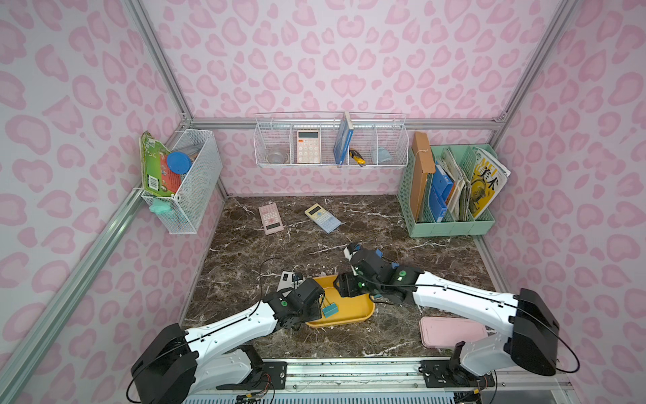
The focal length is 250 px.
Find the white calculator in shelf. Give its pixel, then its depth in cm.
(307, 142), 95.5 cm
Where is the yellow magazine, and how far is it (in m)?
(490, 175), 0.988 m
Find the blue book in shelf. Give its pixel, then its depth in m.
(343, 141), 0.896 m
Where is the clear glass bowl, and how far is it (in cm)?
(275, 158), 98.4 cm
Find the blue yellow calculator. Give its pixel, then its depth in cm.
(327, 221), 111.0 cm
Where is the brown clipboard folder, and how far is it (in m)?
(424, 165), 0.851 m
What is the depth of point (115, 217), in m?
0.640
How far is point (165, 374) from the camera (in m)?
0.407
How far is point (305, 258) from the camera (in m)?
1.009
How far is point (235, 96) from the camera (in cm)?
91.1
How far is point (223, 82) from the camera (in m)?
0.874
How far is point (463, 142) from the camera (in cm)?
106.3
